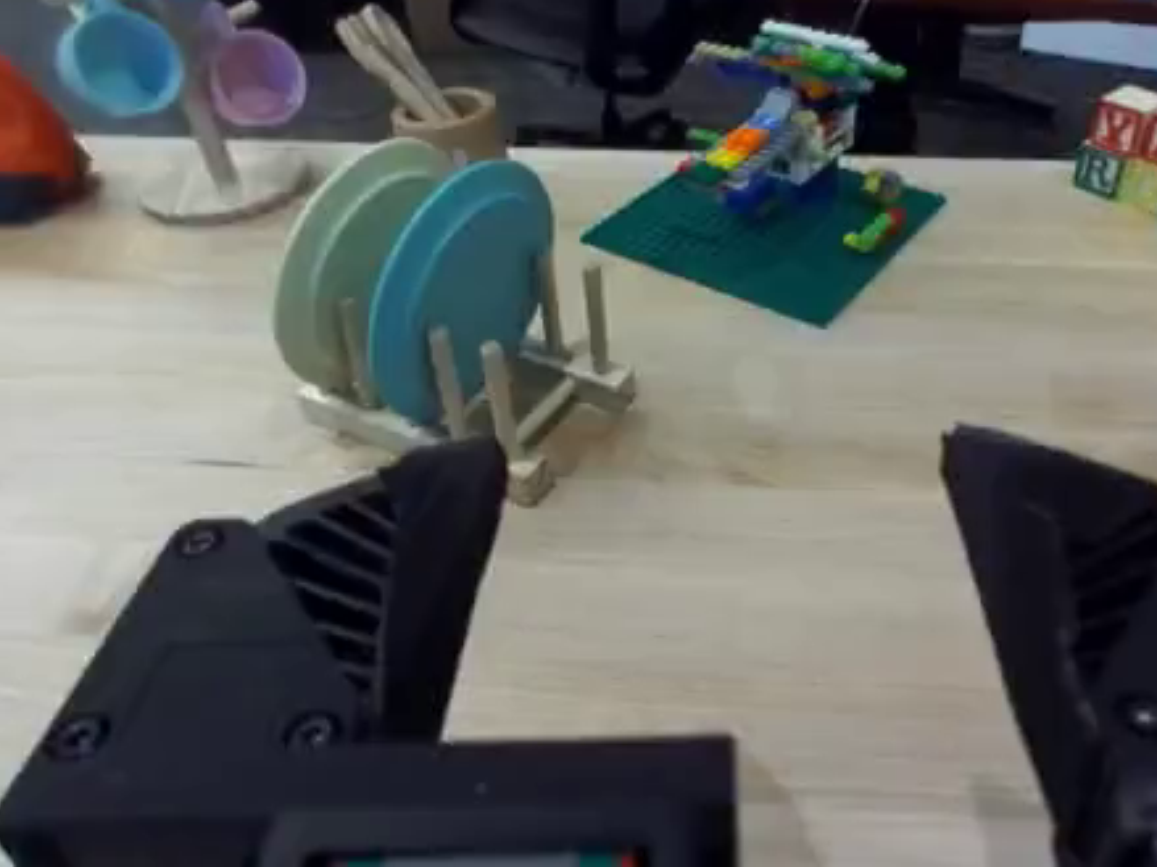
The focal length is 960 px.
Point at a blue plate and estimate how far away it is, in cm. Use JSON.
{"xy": [457, 283], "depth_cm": 37.3}
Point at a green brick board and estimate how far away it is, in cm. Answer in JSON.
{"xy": [773, 259], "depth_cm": 54.1}
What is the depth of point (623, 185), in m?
0.613
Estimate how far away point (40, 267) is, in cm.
54.0
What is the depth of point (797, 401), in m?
0.448
